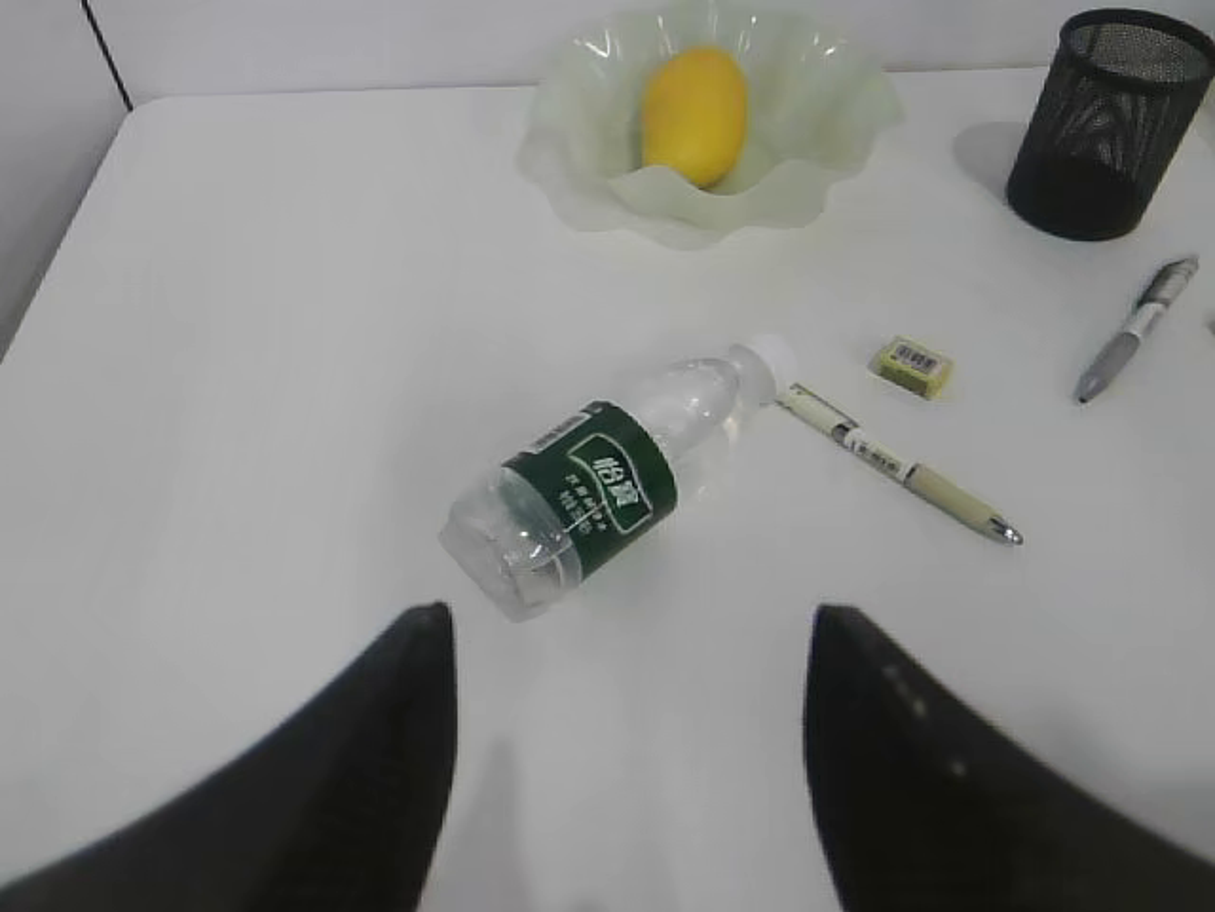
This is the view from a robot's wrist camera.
Which way, right or left in the image, would the bottle near (600,479) be shoved if the yellow eraser were pushed straight into it?
Answer:
left
If this photo were rotated a quarter turn clockwise, which part would the yellow eraser end up in, bottom or top?
Answer:
bottom
If someone subtracted the length of the yellow eraser from the length of the bottle near (600,479) and got a negative number, did they make an error?
Answer:
yes
Would you advise leaving a bigger empty area for the bottle near (600,479) than for the yellow eraser on a desk?
Answer:
yes
